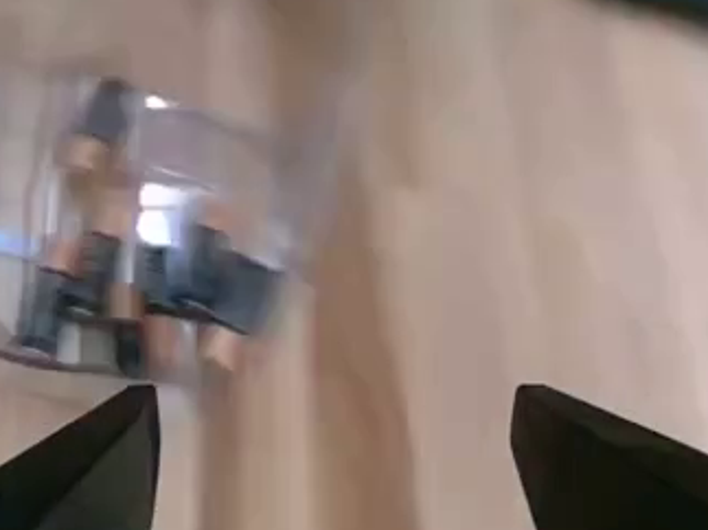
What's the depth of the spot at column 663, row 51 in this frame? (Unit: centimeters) The camera is 42.1 centimeters from the spot at column 663, row 51.
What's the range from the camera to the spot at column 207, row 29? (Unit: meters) The camera is 0.364 meters from the spot at column 207, row 29.
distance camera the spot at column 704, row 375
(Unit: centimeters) 33.9 centimeters or so.
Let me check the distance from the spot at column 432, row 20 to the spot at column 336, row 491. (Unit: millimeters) About 256 millimeters, straight-line.
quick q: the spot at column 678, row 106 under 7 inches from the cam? No
